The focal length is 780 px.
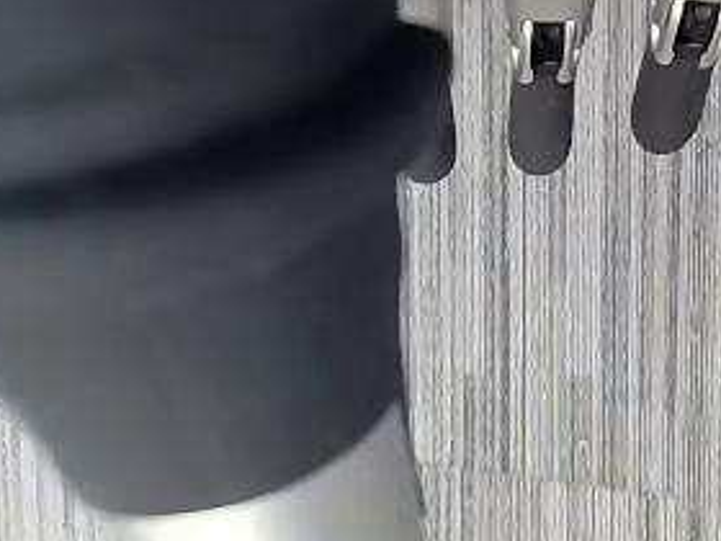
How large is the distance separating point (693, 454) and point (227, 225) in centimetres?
60.2

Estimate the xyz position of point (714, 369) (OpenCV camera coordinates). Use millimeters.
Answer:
(264, 73, 559)

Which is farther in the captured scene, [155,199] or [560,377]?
[560,377]

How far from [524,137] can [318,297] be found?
0.508 ft

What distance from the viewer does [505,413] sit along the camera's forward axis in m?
0.658

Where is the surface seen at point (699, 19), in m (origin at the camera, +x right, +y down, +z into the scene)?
(0.061, -0.046, 0.142)

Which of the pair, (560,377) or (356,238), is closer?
(356,238)

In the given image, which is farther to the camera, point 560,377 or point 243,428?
point 560,377

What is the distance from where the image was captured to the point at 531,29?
0.145m

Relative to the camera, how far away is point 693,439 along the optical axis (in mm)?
567

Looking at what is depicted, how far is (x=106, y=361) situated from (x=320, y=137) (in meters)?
0.017

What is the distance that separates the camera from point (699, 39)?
149mm

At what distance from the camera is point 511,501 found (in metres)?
0.655

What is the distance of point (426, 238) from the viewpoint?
2.321 ft

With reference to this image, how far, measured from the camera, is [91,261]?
4.2 centimetres

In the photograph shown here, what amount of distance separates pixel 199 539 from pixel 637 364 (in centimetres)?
59.1

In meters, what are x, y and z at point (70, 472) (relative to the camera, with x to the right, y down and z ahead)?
(-0.018, 0.013, 0.051)

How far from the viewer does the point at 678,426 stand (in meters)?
0.574

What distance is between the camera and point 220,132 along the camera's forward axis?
0.139 feet

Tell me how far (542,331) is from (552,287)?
1.49 inches
